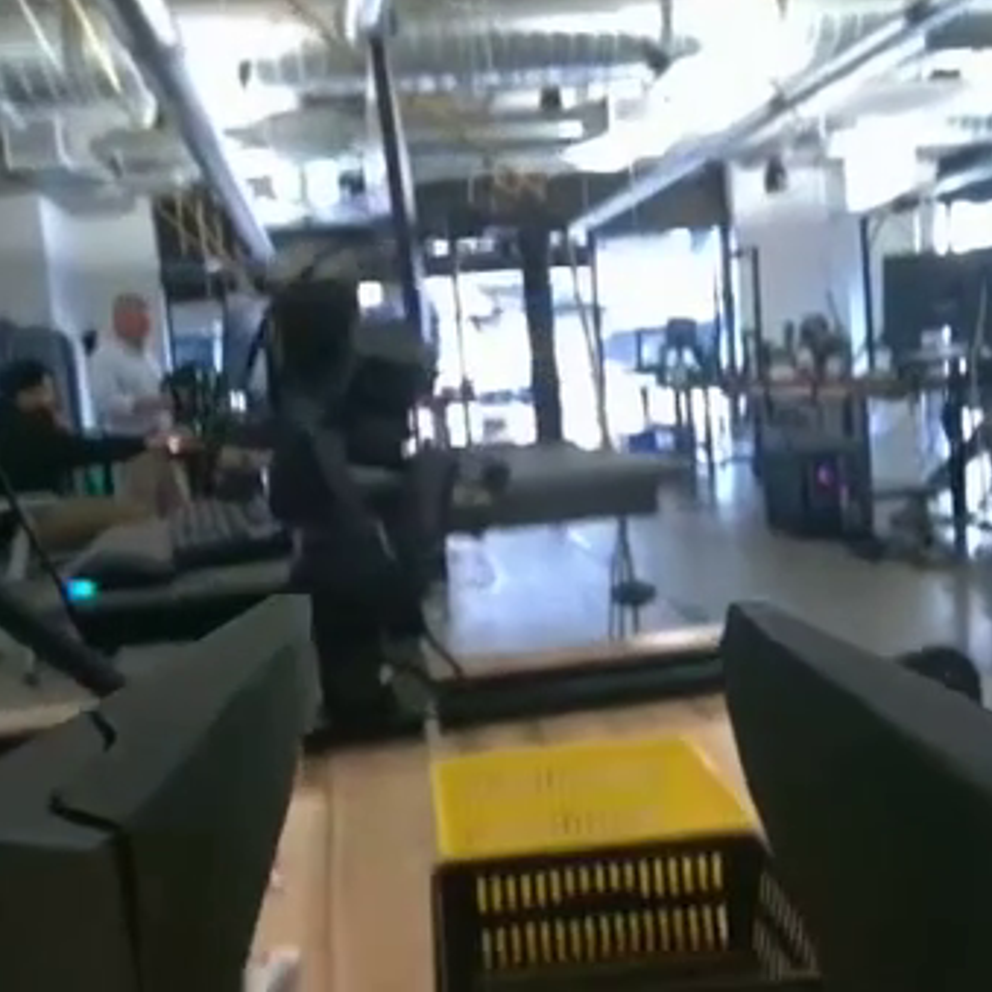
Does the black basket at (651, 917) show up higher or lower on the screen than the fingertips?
lower

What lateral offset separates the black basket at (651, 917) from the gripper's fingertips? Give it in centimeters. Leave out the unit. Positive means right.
8.4

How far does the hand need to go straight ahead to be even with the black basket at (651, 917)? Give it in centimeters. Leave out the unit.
24.2

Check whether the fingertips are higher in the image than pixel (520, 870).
yes

